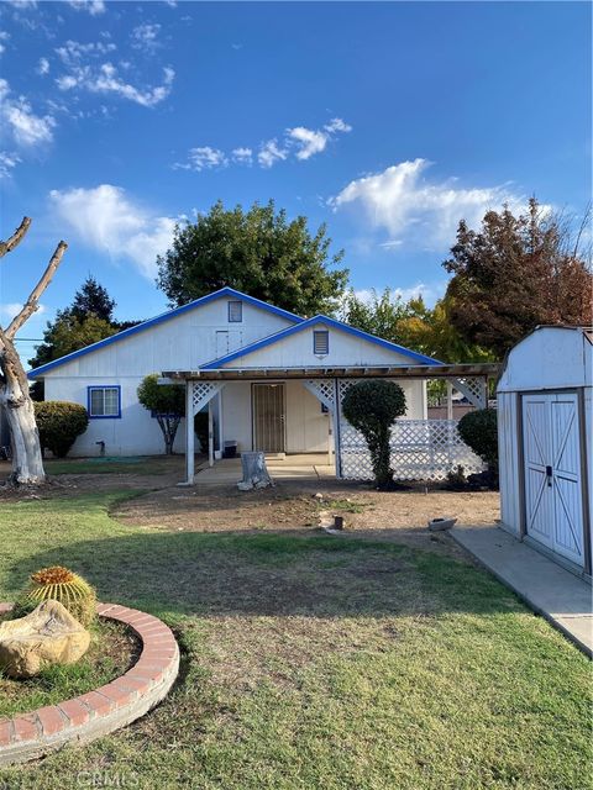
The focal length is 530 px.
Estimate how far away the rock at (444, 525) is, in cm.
726.2
